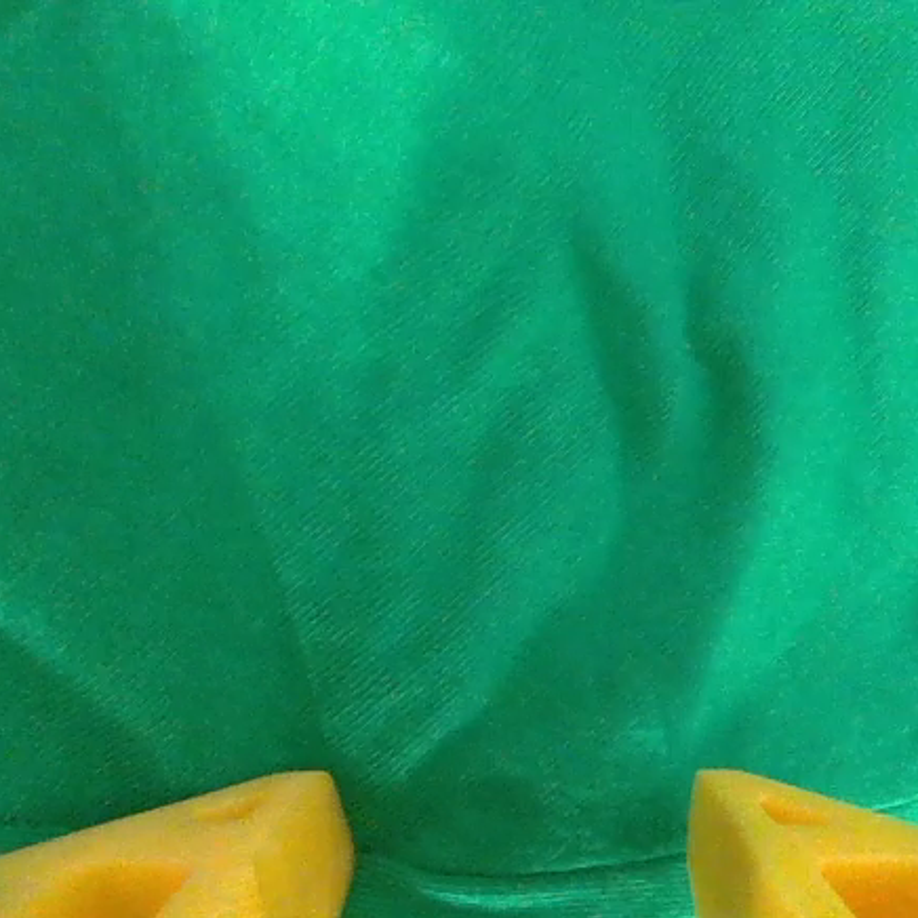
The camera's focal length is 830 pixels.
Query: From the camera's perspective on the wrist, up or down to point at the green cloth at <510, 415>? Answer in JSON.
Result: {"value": "up"}
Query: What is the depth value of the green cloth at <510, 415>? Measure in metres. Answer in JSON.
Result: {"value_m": 0.085}
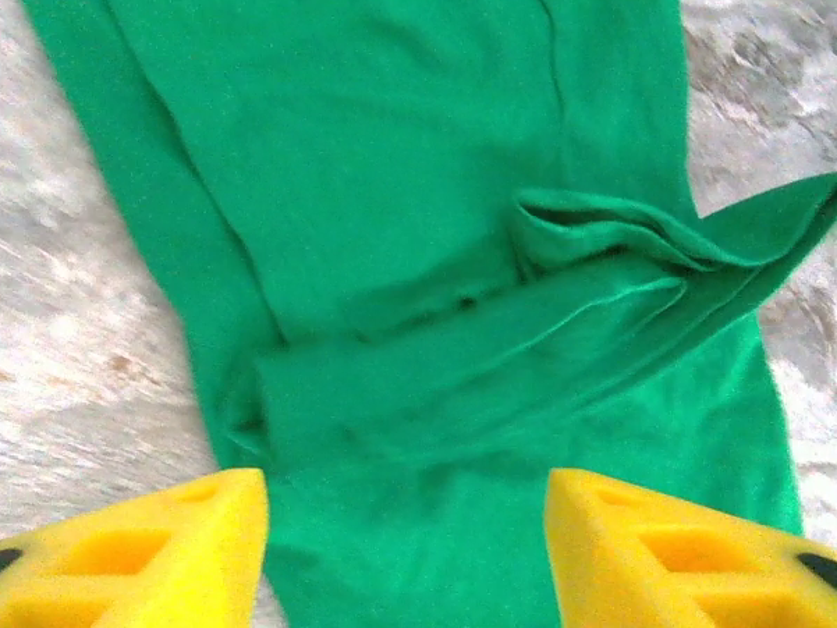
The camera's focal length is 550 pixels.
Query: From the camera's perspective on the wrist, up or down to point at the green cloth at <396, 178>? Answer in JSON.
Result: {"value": "up"}
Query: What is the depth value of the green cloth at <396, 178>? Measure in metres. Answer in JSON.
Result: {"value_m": 0.184}
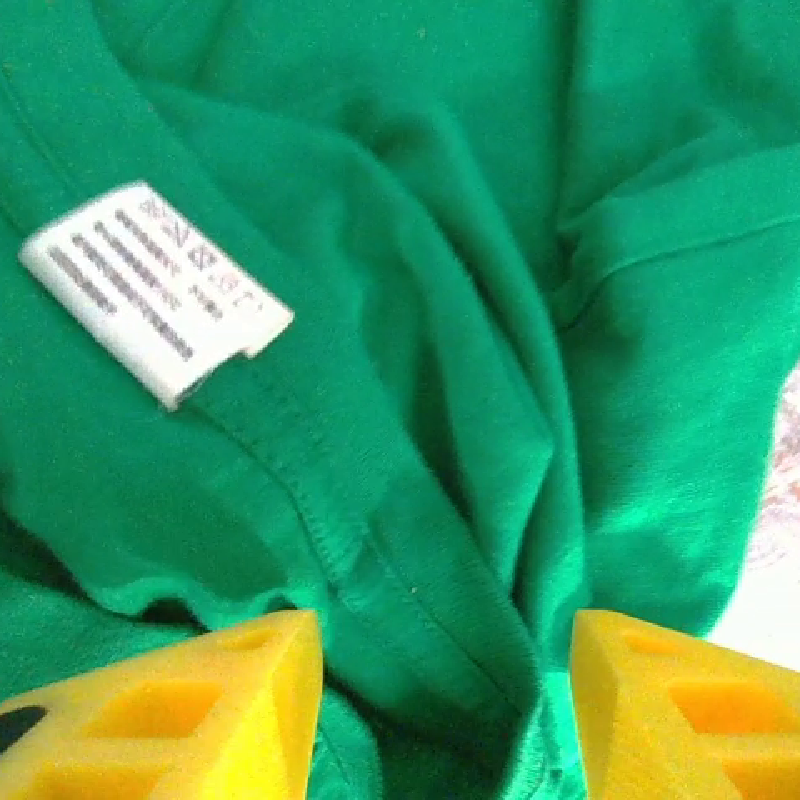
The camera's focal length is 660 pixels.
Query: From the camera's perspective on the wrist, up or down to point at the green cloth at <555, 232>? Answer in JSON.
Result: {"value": "up"}
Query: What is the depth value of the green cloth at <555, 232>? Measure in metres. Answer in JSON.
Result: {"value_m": 0.159}
